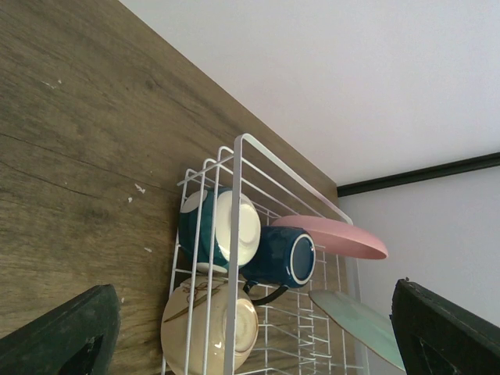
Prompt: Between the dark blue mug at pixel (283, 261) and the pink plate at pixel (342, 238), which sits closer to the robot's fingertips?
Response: the dark blue mug

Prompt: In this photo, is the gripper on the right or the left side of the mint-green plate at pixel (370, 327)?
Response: left

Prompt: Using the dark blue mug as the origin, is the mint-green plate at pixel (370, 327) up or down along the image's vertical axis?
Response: down

